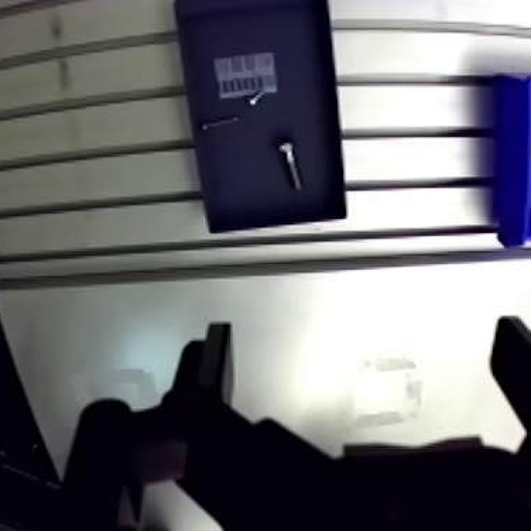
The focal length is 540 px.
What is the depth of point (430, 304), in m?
0.541
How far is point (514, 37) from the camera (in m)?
0.435
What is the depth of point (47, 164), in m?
0.485
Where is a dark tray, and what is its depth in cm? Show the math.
Location: (254, 41)
Opposite edges: (191, 116), (336, 101)
Apparent size = √((336 - 191)² + (116 - 101)²) = 146 px
Real size ≈ 12.8 cm
Depth = focal length × real size / apparent size = 540 × 12.8 / 146 = 47.3 cm
